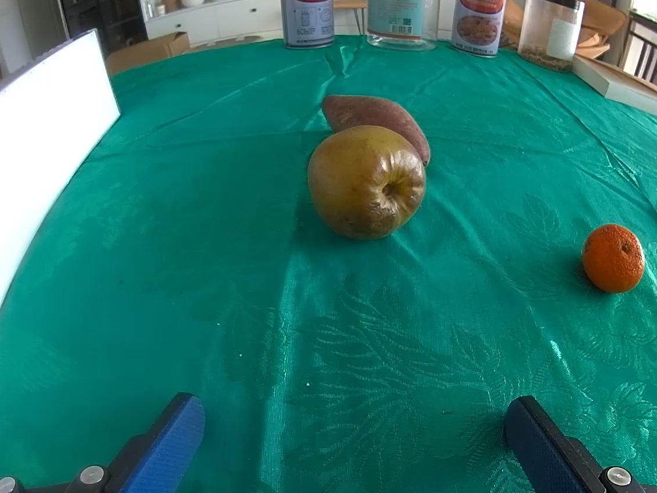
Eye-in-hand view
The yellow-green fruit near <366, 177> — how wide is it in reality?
4.5 cm
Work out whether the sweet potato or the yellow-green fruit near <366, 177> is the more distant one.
The sweet potato
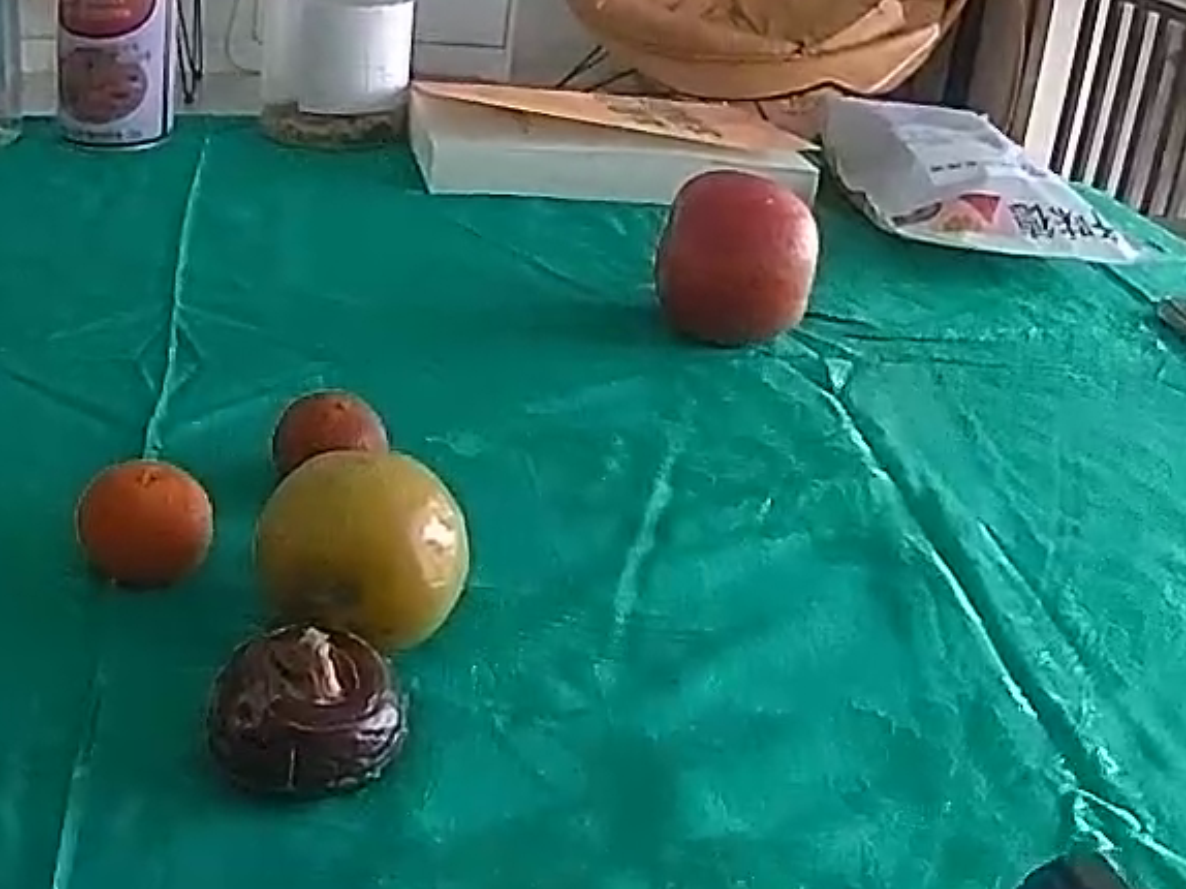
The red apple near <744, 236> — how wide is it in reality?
5.7 cm
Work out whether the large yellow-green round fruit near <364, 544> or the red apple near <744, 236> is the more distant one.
The red apple
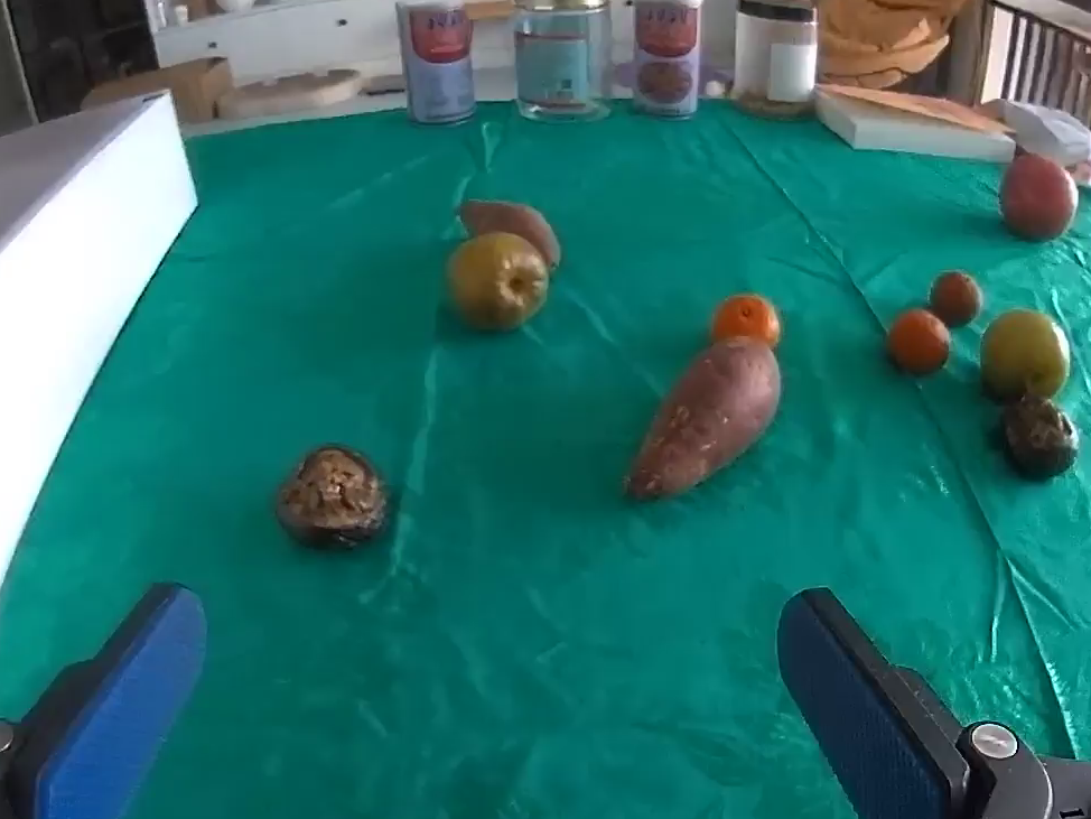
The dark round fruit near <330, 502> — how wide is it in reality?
3.7 cm
